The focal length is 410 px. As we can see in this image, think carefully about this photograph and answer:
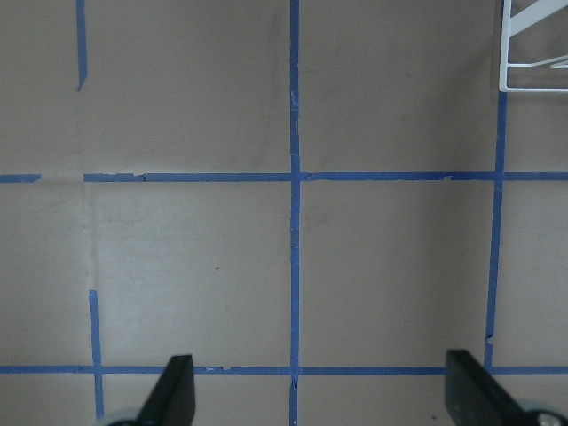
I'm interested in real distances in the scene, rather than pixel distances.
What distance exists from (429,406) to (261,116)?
1.349 feet

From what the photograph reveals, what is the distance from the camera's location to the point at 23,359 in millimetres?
515

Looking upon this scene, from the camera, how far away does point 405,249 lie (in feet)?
1.619

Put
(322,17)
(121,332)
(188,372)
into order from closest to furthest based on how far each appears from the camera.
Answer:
1. (188,372)
2. (322,17)
3. (121,332)

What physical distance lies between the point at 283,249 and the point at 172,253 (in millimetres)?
134

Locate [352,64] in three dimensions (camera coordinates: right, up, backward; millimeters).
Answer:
(76, 169, -469)

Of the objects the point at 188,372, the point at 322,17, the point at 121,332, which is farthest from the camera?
the point at 121,332

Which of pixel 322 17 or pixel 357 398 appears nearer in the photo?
pixel 322 17

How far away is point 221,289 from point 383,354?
215mm

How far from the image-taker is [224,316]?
50.5 centimetres

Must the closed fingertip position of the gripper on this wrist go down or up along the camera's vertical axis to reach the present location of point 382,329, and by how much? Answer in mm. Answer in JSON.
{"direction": "down", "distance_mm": 85}

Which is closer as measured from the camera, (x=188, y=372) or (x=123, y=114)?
(x=188, y=372)

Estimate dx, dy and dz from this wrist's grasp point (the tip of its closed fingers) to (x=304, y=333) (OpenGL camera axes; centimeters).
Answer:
(1.2, -9.0, -34.6)

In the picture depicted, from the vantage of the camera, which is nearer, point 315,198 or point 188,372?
point 188,372

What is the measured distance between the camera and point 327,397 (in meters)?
0.515

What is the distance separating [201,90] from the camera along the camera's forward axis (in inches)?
18.69

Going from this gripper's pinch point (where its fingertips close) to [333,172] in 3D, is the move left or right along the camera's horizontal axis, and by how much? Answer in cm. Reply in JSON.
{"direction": "right", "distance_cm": 4.4}

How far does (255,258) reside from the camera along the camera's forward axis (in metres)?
0.497

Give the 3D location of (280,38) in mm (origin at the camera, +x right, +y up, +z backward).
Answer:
(-6, 197, -467)

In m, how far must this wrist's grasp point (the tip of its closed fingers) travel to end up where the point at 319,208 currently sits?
0.336

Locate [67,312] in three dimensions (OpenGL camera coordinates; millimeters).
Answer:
(-269, -123, -507)

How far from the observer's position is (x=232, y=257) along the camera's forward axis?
497 mm

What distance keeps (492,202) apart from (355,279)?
184mm

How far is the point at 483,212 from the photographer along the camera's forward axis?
48.7 centimetres

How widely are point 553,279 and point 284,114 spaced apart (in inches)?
14.88

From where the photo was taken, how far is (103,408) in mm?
521

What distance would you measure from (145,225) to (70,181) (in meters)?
0.103
